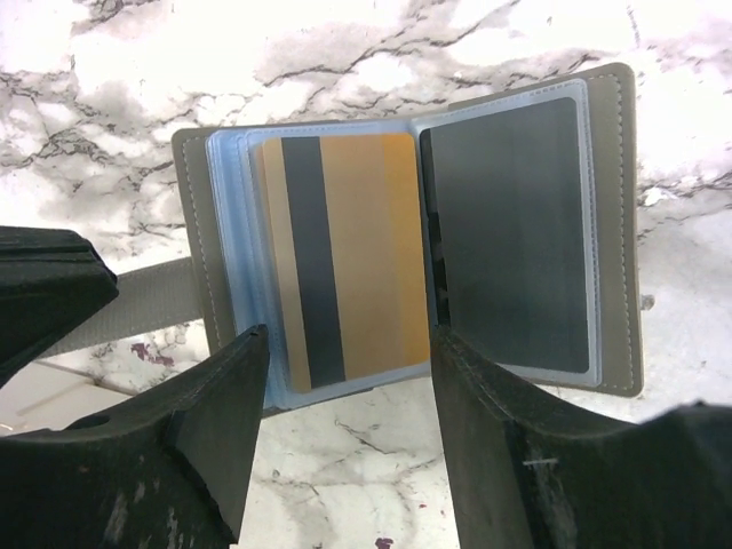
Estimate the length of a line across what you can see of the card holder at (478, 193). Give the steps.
Actual size ≈ 13.1 cm
Edge pixels: (191, 247), (618, 230)
Size in the image = √((618 - 191)² + (247 - 230)²) = 427 px
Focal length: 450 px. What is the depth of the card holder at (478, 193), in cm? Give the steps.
Distance = focal length · actual size / size in the image = 450 · 13.1 / 427 = 13.8 cm
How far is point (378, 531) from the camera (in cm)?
20.8
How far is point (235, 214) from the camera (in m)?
0.14
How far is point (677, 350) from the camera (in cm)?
16.0
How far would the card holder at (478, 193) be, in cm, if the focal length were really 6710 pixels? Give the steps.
Distance = focal length · actual size / size in the image = 6710 · 13.1 / 427 = 205.9 cm
